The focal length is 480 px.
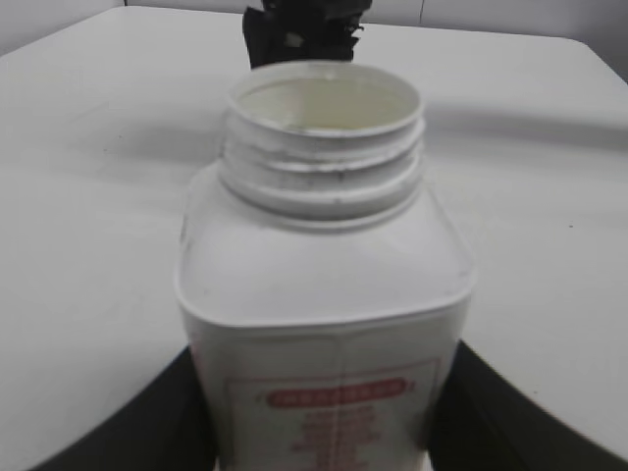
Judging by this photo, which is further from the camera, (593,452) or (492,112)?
(492,112)

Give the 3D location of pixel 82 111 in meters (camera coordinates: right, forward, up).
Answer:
(-0.158, 0.333, 0.074)

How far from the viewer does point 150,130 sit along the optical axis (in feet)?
1.032

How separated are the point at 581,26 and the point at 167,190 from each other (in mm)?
509

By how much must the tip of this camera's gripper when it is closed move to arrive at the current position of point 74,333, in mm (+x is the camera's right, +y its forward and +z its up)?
(-92, 62, -7)

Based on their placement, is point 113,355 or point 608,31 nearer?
point 113,355

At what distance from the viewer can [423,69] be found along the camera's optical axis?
423 millimetres

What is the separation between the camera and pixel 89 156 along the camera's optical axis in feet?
0.936

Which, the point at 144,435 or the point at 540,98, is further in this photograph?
the point at 540,98

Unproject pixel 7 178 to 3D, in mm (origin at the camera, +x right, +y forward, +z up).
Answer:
(-167, 266, 23)

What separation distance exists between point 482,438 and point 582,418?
104mm

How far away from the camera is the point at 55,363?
0.561 feet

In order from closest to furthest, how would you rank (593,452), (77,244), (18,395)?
(593,452), (18,395), (77,244)

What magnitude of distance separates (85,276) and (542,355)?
0.184 meters

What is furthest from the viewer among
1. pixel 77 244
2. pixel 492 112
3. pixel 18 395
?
pixel 492 112

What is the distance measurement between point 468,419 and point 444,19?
0.552 metres

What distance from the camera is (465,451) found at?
0.289ft

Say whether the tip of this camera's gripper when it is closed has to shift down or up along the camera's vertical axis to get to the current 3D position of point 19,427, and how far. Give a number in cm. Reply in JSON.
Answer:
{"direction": "down", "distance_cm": 3.0}

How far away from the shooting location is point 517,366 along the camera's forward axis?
175mm

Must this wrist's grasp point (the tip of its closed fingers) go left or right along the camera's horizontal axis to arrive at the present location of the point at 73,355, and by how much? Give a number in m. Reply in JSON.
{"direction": "left", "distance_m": 0.089}

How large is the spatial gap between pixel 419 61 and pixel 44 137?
309 millimetres

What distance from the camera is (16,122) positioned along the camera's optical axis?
31.9 cm

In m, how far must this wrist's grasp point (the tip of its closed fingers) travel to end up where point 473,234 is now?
0.143

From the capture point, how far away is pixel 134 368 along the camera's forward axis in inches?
6.65

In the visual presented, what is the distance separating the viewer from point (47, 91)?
0.359m

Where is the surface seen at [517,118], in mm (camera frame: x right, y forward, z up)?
(145, 346, 72)

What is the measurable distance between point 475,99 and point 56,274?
308mm
